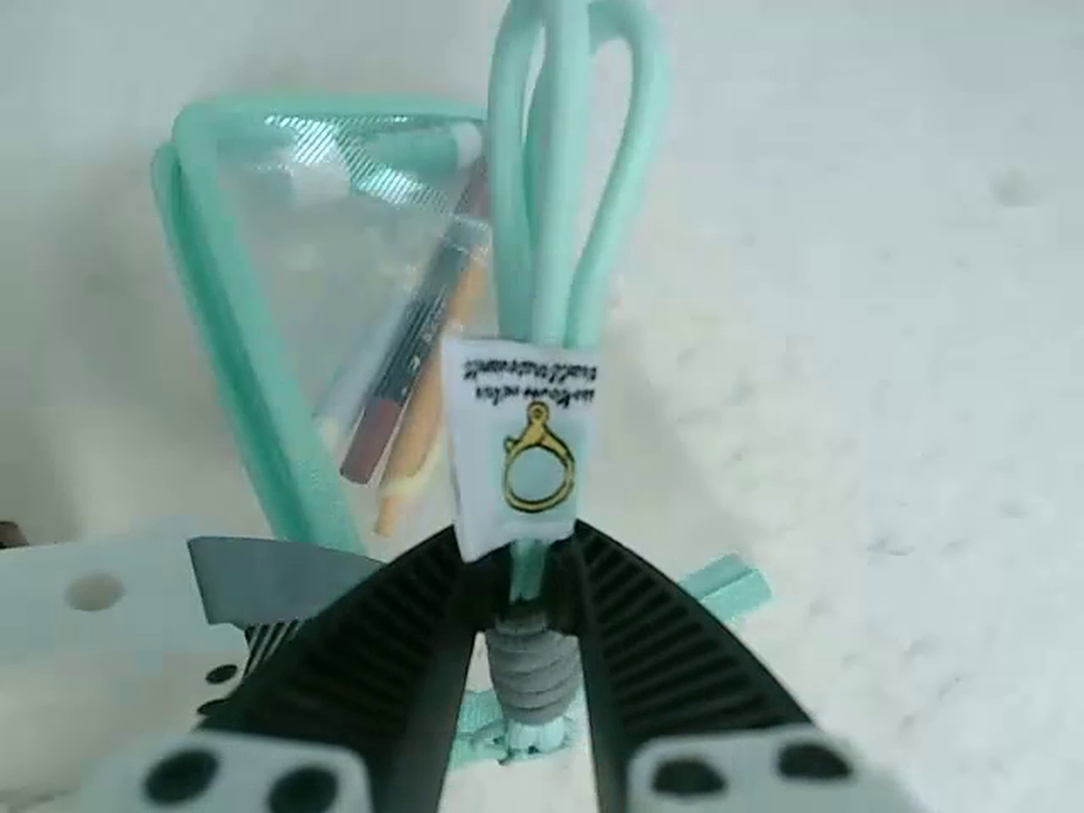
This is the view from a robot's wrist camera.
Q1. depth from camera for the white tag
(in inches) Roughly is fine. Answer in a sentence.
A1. I'd say 4 in.

